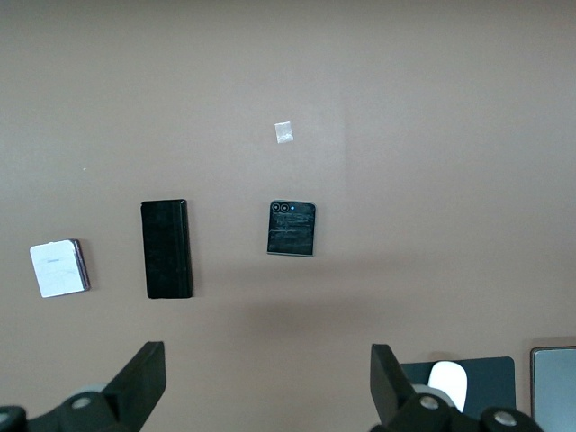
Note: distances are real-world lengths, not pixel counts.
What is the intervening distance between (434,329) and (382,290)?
0.105m

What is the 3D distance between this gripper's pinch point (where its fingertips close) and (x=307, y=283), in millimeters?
395

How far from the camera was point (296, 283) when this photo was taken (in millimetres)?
556

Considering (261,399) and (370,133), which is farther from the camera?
(261,399)

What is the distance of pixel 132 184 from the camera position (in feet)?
1.808

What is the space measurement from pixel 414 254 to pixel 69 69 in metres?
0.609

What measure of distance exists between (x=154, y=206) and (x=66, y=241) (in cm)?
15.4

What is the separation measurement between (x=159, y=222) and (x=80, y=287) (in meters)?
0.169

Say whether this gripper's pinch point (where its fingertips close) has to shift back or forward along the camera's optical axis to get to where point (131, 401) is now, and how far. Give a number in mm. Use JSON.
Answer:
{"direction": "back", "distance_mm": 45}

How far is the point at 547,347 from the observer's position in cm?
54.8

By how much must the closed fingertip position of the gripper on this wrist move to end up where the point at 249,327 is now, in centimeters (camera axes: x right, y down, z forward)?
(-5.6, 11.2, 40.1)

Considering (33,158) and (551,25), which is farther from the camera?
(33,158)

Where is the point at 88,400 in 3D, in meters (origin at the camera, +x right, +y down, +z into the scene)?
(-0.061, 0.055, 0.105)

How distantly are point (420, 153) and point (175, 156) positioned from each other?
0.378 meters

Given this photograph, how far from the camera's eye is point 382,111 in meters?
0.526

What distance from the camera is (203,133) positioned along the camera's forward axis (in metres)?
0.539

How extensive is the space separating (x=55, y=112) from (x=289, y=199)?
393 millimetres

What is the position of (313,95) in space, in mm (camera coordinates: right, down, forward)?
(35, -188, 528)

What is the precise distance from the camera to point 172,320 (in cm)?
57.0

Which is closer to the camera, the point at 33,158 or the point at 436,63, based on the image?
the point at 436,63

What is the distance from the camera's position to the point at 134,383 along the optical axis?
121 mm

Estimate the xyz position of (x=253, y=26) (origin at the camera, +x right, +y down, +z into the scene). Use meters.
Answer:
(-0.056, -0.291, 0.521)

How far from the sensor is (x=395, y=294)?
0.551m

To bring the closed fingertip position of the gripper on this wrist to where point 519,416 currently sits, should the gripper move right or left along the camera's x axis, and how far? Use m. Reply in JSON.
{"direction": "right", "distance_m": 0.073}

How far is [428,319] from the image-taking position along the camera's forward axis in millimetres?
553
